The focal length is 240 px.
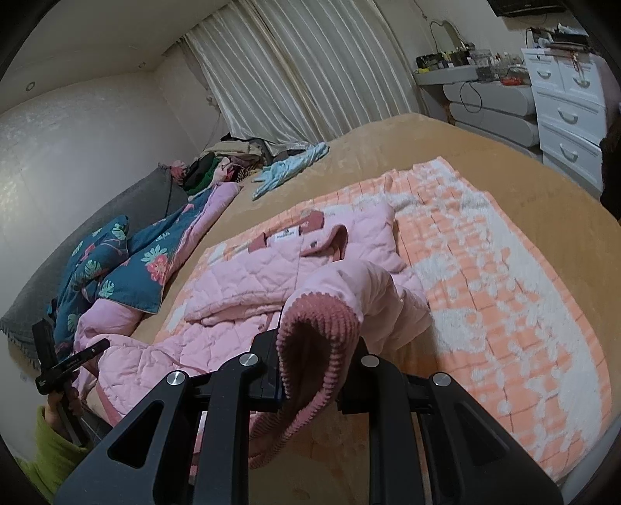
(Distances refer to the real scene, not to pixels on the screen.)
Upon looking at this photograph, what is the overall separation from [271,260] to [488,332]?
0.402 metres

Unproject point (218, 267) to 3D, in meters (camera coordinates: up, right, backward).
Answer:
(-0.034, -0.243, -0.606)

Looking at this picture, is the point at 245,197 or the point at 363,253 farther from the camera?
the point at 245,197

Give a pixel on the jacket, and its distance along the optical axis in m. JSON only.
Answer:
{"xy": [252, 280], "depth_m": 0.461}

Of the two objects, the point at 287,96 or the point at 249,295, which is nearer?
the point at 249,295

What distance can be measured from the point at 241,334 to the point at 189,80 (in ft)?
10.821

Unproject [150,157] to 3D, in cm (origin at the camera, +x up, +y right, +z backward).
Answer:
(104.9, -170.6, -200.0)

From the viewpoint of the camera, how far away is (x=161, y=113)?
2.229 meters

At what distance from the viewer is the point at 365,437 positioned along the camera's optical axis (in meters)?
0.208

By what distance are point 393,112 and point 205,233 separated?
2387mm

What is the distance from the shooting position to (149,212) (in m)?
1.668

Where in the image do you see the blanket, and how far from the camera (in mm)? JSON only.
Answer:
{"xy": [485, 272], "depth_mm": 284}

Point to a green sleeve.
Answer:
(46, 458)

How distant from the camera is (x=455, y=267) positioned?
0.320 m

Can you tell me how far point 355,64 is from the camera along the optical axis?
6.388ft

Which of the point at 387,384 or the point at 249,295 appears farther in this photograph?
the point at 249,295

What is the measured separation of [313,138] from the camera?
2.538 meters

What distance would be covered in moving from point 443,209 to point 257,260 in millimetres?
412

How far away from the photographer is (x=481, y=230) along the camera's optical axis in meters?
0.345

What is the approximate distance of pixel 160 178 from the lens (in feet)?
6.240
